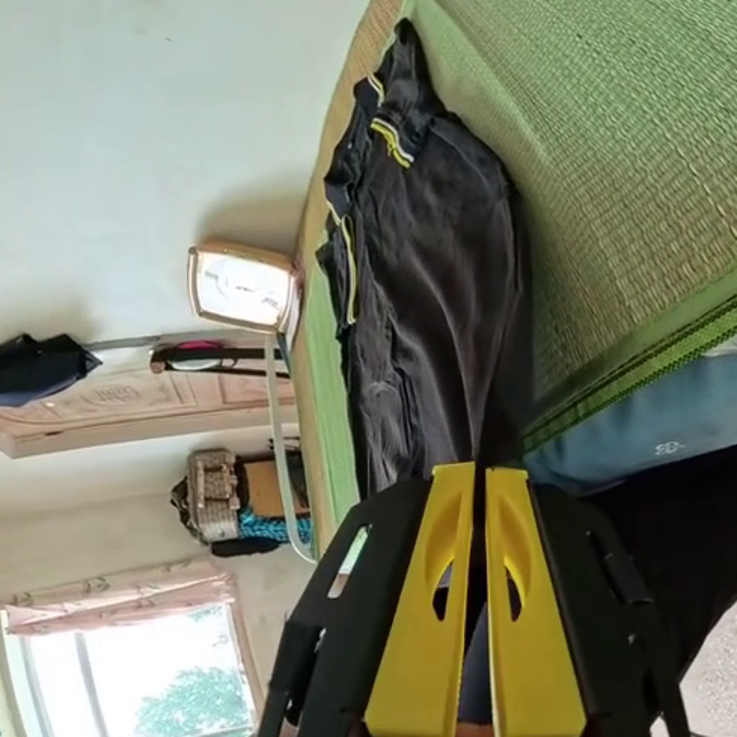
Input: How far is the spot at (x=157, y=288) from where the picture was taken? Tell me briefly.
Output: The spot at (x=157, y=288) lies at roughly 1657 millimeters from the camera.
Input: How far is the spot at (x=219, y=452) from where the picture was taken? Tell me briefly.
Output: The spot at (x=219, y=452) lies at roughly 3063 millimeters from the camera.
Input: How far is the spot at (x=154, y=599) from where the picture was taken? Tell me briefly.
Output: The spot at (x=154, y=599) lies at roughly 3079 millimeters from the camera.
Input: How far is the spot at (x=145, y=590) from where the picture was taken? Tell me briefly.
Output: The spot at (x=145, y=590) lies at roughly 3061 millimeters from the camera.
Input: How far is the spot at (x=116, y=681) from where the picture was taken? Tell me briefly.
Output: The spot at (x=116, y=681) lies at roughly 2797 millimeters from the camera.
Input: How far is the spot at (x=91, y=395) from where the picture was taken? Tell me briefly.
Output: The spot at (x=91, y=395) lies at roughly 2225 millimeters from the camera.
